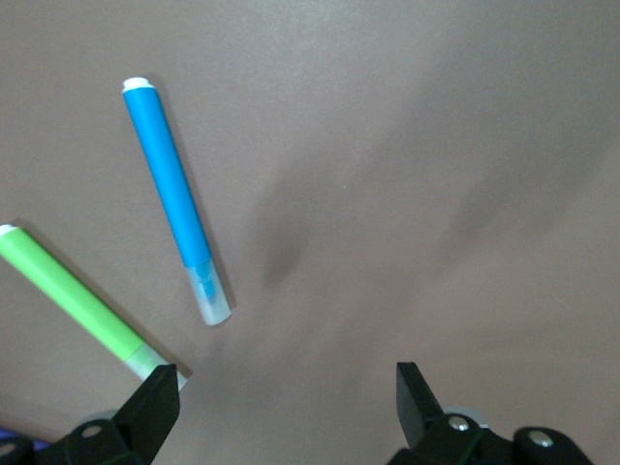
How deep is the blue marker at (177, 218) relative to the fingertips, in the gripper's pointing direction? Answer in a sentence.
The blue marker at (177, 218) lies ahead of the gripper tips, along the gripper axis, by 3.6 centimetres.
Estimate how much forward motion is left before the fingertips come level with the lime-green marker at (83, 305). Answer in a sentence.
Measured along the approach axis, the fingertips are short of the lime-green marker at (83, 305) by 4.1 centimetres.
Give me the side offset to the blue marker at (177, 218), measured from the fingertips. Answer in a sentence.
I need to move sideways to line up with the blue marker at (177, 218), and the move is 5.8 centimetres left.
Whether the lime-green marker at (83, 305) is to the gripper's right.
no
